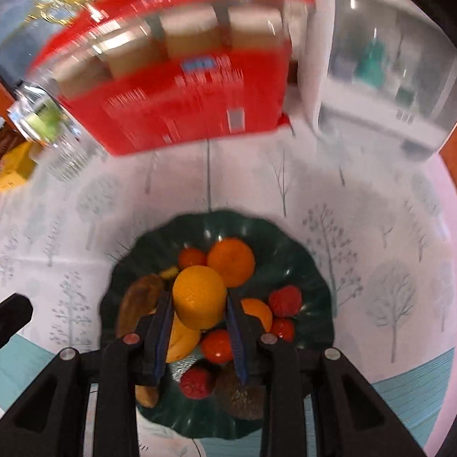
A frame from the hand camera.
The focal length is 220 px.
### Would you mind estimating how wide the small yellow fruit at (x=199, y=289) is in mm?
29 mm

### Which of the two, the small yellow fruit at (x=199, y=289) or the green plate at (x=283, y=261), is further from the camera?
the green plate

### What distance separates the orange at (x=230, y=256) from the camera in mm?
190 mm

